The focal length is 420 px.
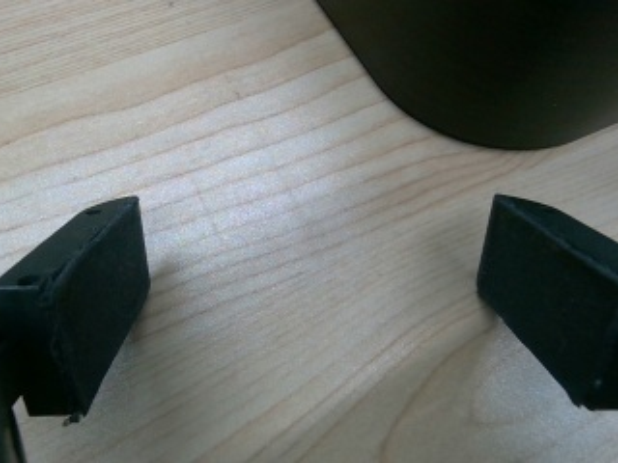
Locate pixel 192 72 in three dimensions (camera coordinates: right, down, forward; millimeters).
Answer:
(-36, -49, 126)

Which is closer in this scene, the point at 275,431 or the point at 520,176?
the point at 275,431

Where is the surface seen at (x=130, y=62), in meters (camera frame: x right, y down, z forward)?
(-0.055, -0.052, 0.126)

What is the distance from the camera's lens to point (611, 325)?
63 millimetres

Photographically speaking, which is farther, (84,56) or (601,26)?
(84,56)

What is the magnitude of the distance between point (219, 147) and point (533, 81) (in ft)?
0.255

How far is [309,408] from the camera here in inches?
3.53

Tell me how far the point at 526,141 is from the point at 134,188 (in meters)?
0.106

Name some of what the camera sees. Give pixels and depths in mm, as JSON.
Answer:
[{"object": "tray", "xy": [514, 78], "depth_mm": 95}]

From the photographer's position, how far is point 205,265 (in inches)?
3.98

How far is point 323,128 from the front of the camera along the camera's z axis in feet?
0.393

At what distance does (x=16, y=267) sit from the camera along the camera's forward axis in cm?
5.9

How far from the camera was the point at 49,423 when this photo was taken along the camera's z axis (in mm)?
84

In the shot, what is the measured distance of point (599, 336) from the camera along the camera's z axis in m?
0.065

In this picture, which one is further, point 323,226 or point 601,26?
point 323,226

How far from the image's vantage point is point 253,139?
11.7cm

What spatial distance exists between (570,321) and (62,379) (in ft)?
0.263

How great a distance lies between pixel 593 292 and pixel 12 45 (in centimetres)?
16.5
